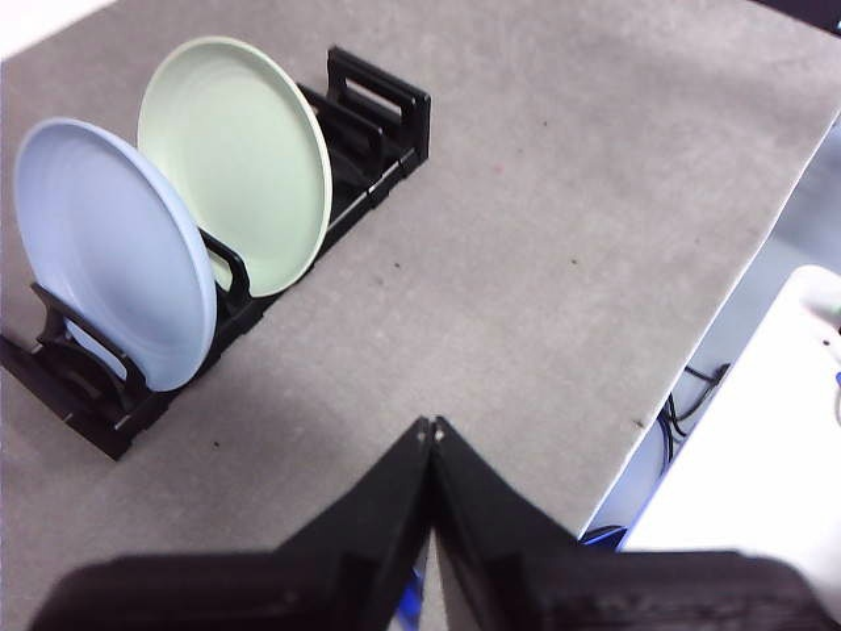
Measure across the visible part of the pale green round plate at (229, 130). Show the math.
True size ≈ 18.6 cm
Edges: (170, 56), (319, 247)
Size in pixels = √((319 − 170)² + (247 − 56)²) = 242 px
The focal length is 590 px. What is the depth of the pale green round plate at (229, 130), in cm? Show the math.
Depth = focal length × true size ÷ size in pixels = 590 × 18.6 ÷ 242 = 45.3 cm
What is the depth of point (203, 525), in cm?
43.1
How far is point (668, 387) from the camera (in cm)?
49.4
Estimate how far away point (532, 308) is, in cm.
52.8
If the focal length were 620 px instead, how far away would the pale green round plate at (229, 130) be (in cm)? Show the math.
Depth = focal length × true size ÷ size in pixels = 620 × 18.6 ÷ 242 = 47.7 cm
